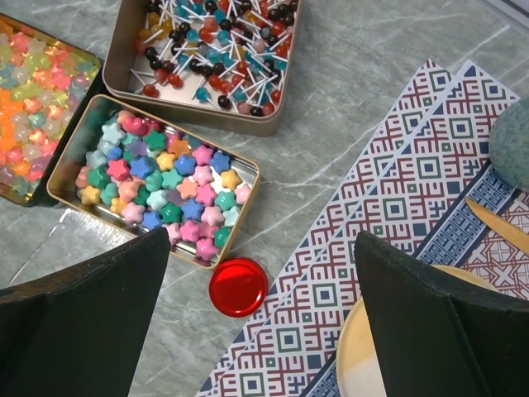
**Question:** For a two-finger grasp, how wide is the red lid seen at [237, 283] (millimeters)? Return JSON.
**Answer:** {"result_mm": 62}

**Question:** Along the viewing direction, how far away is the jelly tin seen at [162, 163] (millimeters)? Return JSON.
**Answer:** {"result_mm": 355}

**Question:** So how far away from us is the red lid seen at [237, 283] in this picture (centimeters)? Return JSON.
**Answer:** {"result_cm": 34.8}

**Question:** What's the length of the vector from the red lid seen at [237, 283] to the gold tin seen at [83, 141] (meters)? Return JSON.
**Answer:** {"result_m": 0.224}

